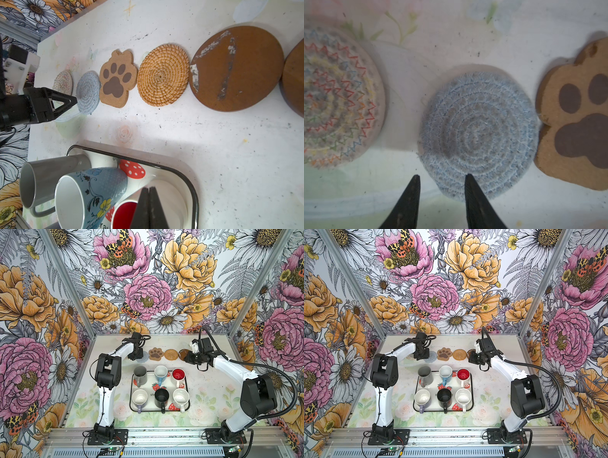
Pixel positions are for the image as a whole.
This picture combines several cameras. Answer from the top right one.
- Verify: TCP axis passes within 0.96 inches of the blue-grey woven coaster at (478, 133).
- Nope.
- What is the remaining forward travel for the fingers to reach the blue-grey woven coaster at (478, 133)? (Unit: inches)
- I'd say 1.1 inches.
